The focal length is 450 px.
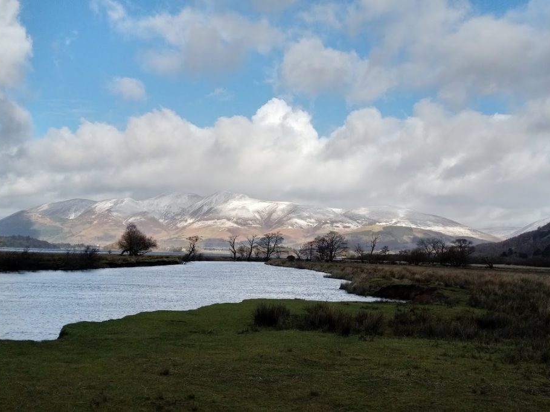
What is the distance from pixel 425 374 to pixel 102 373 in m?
8.99

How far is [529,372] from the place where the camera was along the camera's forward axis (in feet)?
43.8

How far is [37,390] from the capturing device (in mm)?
10713

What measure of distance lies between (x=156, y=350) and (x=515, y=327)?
1653 centimetres

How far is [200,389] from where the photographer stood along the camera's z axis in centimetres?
1103

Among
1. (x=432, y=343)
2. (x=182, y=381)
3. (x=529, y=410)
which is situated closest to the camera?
(x=529, y=410)

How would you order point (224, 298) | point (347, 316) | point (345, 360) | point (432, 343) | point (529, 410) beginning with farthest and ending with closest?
point (224, 298) > point (347, 316) > point (432, 343) > point (345, 360) > point (529, 410)

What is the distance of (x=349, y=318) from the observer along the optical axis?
21.3 m

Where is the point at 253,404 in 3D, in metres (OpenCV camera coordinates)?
(-0.48, 4.43, 10.10)

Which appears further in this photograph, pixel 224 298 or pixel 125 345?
pixel 224 298

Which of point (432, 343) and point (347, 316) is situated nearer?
point (432, 343)

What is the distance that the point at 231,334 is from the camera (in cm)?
1917

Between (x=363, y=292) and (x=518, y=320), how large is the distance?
2447 centimetres

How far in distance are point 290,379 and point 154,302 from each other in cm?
2645

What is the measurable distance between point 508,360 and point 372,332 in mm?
6385

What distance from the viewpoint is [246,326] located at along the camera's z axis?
2147cm

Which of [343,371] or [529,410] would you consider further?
[343,371]

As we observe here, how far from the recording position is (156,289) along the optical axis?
4968 cm

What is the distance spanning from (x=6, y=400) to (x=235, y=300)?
29.5 meters

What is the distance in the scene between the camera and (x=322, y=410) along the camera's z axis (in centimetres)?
981

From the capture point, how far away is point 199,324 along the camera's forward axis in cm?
2153

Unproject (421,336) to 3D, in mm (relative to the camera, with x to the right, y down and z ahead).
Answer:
(6434, 5761, 20027)

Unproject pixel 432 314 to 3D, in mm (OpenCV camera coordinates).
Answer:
(8952, 6198, 25842)
